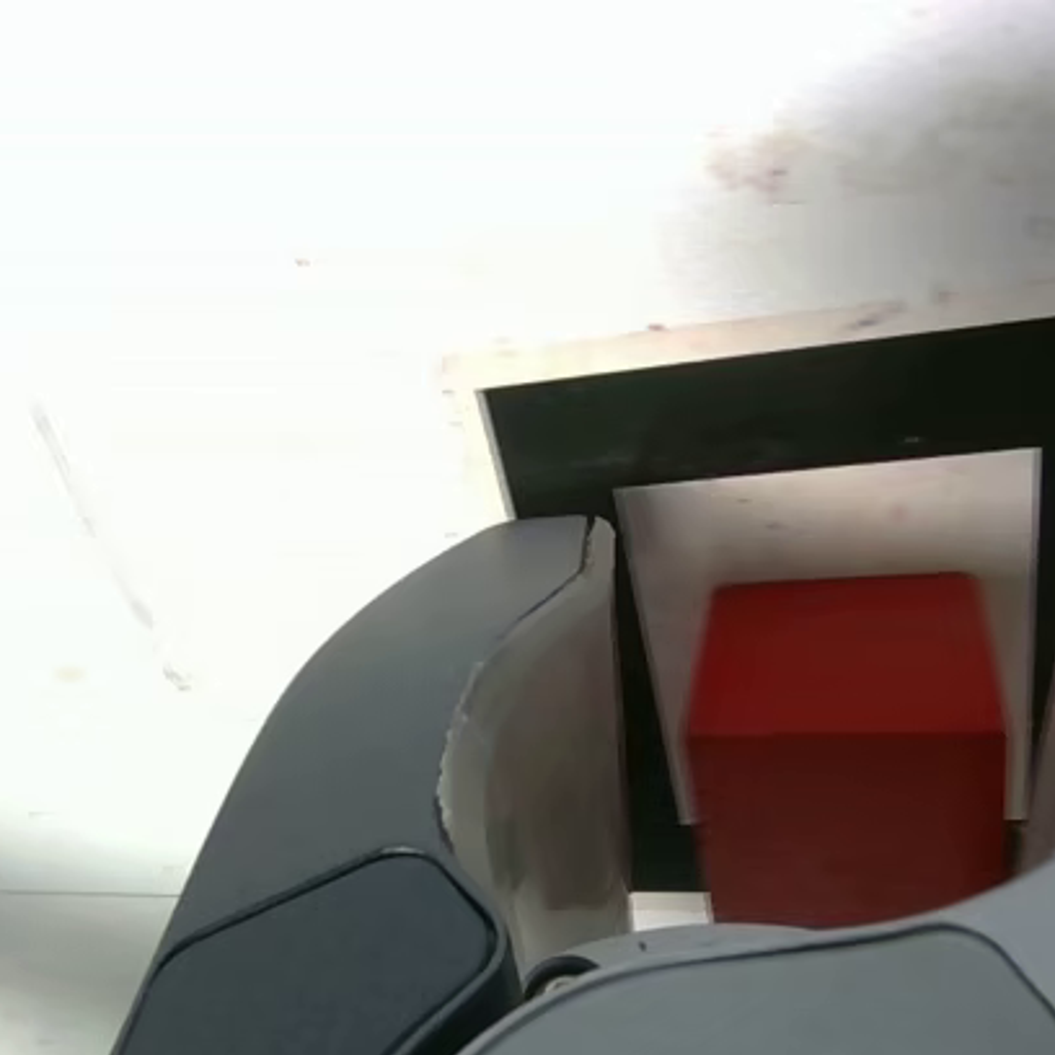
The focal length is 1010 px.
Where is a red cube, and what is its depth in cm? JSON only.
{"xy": [846, 709], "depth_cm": 13.0}
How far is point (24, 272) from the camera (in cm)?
15.7
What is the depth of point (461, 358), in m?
0.151
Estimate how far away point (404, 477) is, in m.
0.163
